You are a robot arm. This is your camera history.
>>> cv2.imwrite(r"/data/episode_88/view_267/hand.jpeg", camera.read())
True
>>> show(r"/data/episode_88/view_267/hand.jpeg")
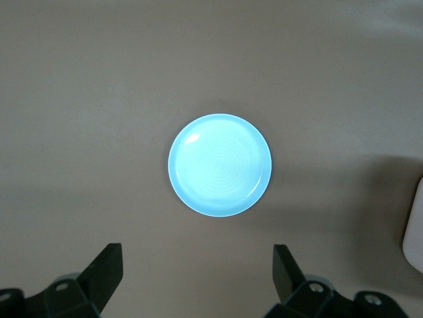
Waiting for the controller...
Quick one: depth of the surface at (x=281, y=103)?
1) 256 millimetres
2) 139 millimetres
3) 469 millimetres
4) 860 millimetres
3)
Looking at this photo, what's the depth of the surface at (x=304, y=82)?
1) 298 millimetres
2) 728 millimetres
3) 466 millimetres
3)
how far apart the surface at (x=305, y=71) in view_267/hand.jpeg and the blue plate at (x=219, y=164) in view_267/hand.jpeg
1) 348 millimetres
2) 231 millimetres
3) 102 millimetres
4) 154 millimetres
2)
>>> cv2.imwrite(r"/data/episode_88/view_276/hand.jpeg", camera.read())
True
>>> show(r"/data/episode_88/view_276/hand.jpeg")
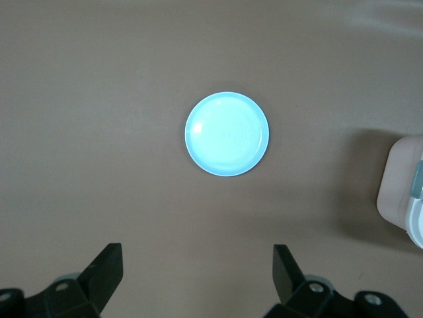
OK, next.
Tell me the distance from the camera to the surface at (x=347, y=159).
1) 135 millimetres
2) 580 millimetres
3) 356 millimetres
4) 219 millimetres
2)
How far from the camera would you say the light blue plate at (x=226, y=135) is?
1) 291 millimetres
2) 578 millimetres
2)
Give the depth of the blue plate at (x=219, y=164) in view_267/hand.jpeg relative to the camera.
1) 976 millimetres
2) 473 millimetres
2)
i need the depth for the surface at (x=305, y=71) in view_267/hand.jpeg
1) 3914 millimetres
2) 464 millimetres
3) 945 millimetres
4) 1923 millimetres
2)
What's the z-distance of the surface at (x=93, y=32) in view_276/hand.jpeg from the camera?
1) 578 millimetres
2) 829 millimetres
1)
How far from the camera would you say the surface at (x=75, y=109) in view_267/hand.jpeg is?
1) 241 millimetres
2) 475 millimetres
2)
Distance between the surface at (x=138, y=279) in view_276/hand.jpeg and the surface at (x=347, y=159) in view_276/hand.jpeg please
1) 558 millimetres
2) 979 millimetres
1)
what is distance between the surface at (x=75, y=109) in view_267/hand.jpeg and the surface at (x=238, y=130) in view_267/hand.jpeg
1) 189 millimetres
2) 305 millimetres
2)
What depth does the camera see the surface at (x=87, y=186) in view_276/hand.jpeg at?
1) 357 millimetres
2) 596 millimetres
2)
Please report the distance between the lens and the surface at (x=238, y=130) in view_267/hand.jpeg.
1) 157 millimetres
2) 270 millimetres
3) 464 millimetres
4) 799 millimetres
3)
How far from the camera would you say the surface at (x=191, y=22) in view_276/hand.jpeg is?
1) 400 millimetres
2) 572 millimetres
2)
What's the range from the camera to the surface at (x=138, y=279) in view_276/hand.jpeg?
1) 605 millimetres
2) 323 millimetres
1)
